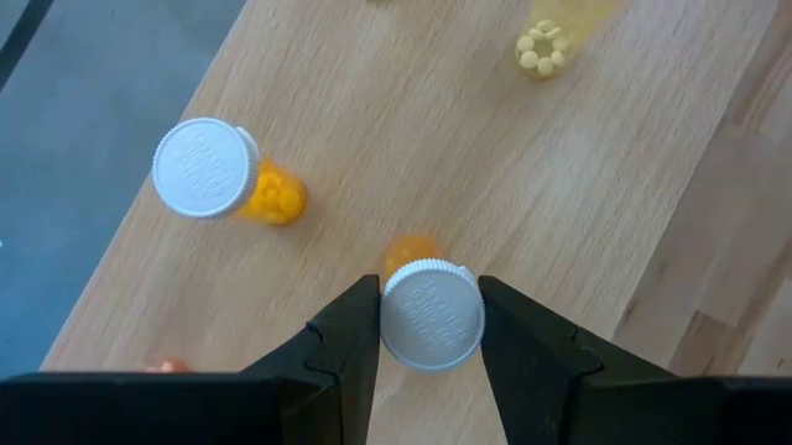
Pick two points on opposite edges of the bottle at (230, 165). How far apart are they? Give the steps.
Physical size: about 2.2 cm
Endpoints: (227, 214), (234, 128)
Apparent size = sqrt((234 - 227)^2 + (214 - 128)^2) = 86 px
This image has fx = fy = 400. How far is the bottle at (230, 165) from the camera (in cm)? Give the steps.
Depth = focal length * physical size / apparent size = 400 * 2.2 / 86 = 10.2 cm
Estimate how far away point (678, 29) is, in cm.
15.6
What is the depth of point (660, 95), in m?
0.155
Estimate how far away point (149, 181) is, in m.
0.166
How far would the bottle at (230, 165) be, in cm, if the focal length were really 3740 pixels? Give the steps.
Depth = focal length * physical size / apparent size = 3740 * 2.2 / 86 = 95.7 cm
